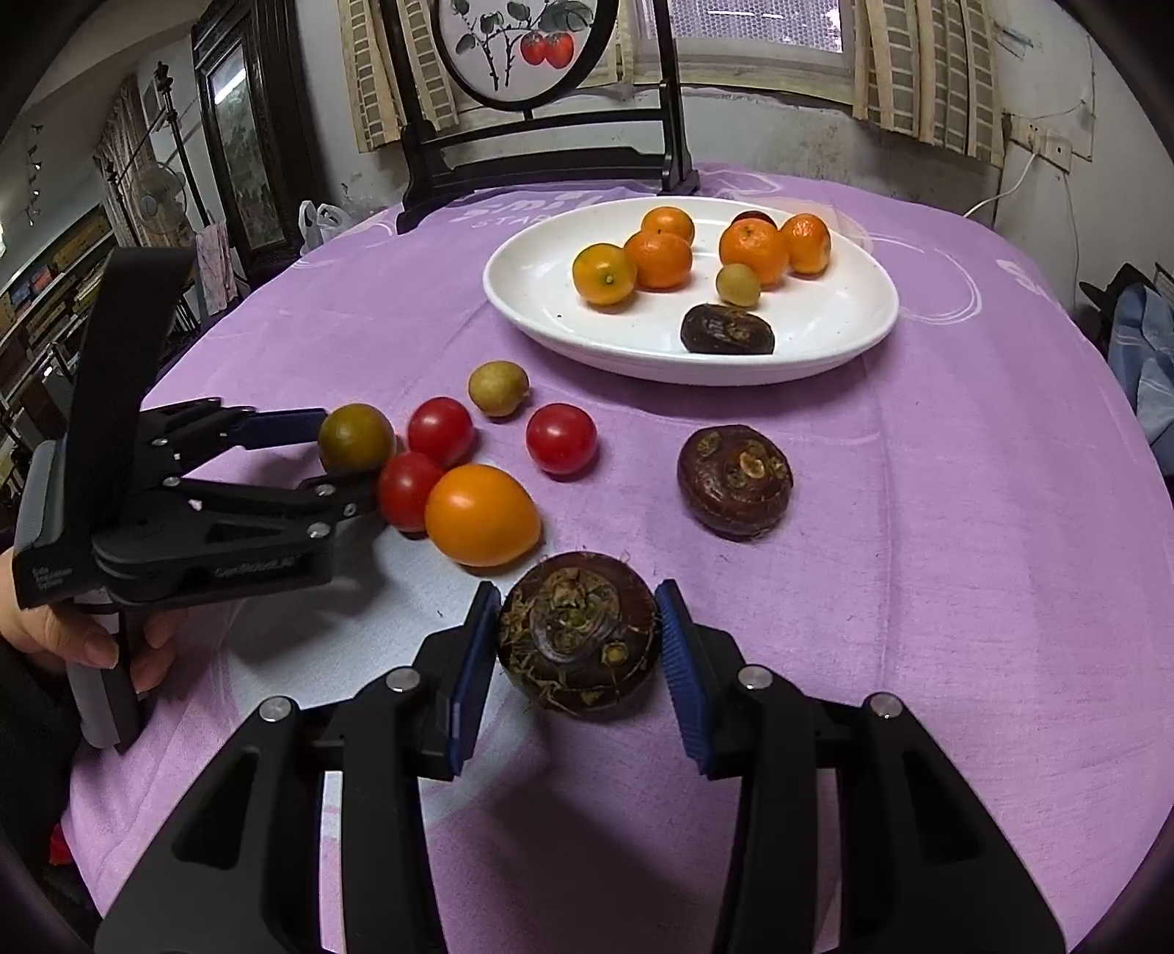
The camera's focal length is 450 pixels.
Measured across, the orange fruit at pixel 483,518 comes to 35 millimeters.
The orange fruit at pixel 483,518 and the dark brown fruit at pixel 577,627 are 54 millimeters apart.
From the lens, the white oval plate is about 227 millimeters away.
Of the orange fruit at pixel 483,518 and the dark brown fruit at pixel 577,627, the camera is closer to the dark brown fruit.
